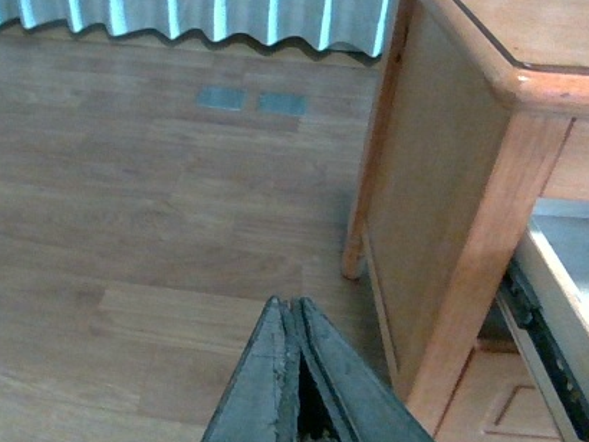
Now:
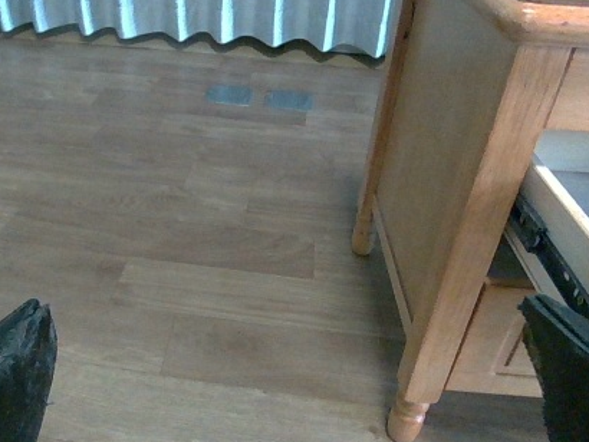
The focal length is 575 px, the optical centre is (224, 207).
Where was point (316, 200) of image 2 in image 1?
[306, 216]
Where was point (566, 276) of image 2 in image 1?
[559, 365]
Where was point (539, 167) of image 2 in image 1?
[534, 233]
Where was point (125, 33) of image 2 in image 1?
[115, 30]
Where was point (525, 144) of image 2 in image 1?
[518, 212]
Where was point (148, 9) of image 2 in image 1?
[139, 5]
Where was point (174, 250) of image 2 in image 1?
[157, 273]
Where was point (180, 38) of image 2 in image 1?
[171, 35]
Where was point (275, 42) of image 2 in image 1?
[269, 40]
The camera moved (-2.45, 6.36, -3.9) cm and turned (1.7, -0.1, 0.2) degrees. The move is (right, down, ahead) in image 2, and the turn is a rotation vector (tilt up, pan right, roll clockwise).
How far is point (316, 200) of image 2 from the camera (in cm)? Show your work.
In image 1: (306, 216)
Lens distortion: small
Corrected for the turn = (306, 216) rotated by (-1.7, 0.1, -0.2) degrees = (307, 233)
Parallax in y = 233 − 200 = 33 px
Pixels from centre = 233 − 207 = 26 px
Depth = (focal length × move down − pixels from centre × move ahead) / parallax = (575 × 6.36 − 26 × (-3.9)) / 33 = (3657 − (-101.4)) / 33 = 3758.4 / 33 = 113.9 cm
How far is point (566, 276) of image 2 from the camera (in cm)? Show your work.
In image 1: (559, 365)
Lens distortion: small
Corrected for the turn = (559, 365) rotated by (-1.7, 0.1, -0.2) degrees = (564, 382)
Parallax in y = 382 − 276 = 106 px
Pixels from centre = 382 − 207 = 175 px
Depth = (focal length × move down − pixels from centre × move ahead) / parallax = (575 × 6.36 − 175 × (-3.9)) / 106 = (3657 − (-682.5)) / 106 = 4339.5 / 106 = 40.9 cm
